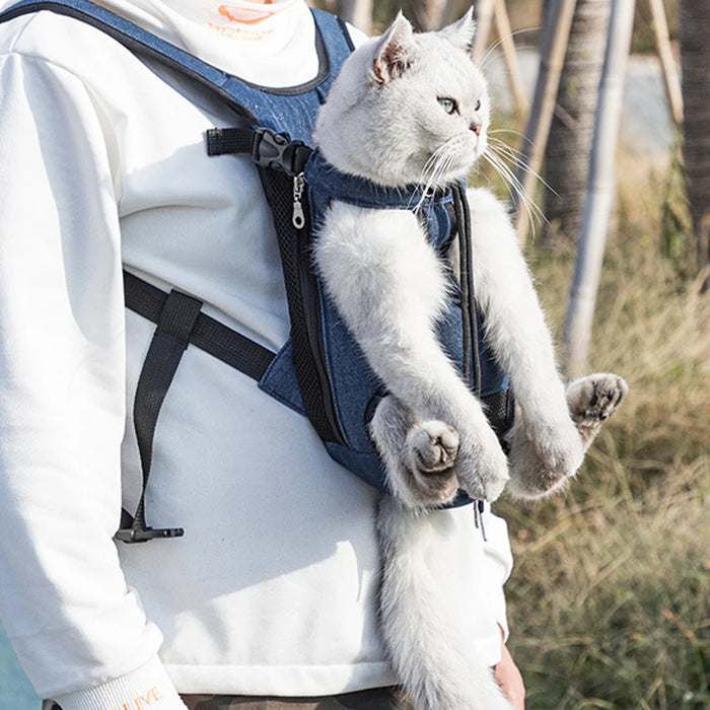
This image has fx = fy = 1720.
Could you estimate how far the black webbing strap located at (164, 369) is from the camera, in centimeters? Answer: 122.9 centimeters.
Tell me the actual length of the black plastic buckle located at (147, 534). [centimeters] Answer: 5.0 centimeters.
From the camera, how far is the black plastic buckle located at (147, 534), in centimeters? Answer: 123.1 centimeters.
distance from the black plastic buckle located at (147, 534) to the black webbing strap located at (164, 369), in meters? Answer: 0.118 meters.
